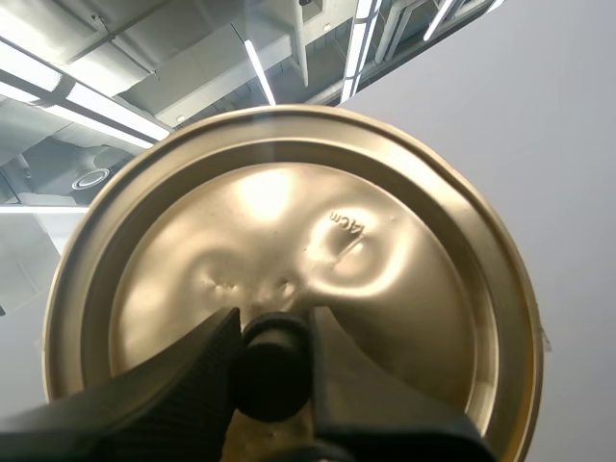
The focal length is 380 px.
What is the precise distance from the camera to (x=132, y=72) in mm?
2727

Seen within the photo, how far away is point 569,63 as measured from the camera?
43.2 cm

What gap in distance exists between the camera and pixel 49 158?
311.1 cm

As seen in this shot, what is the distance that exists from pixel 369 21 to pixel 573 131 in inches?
108.64

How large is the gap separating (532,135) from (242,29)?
2.924 meters

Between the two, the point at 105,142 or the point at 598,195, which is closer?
the point at 598,195

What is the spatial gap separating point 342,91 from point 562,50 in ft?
12.344

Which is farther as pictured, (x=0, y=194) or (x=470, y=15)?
(x=470, y=15)

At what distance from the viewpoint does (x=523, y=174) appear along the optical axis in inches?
16.22

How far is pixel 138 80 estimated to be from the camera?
2.823m

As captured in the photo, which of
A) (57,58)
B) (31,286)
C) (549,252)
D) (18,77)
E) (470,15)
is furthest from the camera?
(470,15)

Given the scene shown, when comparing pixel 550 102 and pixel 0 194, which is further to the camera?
pixel 0 194

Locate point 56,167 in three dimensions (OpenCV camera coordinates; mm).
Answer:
(-2222, -533, 3185)

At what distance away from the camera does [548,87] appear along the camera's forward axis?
1.409 feet

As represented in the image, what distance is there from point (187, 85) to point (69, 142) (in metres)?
1.109

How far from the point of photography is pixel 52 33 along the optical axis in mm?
2183

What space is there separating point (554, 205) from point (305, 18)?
3338 mm

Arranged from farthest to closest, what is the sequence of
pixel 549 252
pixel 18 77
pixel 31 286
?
pixel 31 286
pixel 18 77
pixel 549 252

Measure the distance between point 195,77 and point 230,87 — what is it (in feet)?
1.368

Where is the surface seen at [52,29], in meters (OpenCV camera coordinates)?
(-1.531, -1.172, 2.165)

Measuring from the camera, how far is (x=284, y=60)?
3.777 metres

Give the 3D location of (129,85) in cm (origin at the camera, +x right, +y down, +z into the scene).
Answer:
(-141.6, -110.7, 283.6)

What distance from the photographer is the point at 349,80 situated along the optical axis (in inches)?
142.87
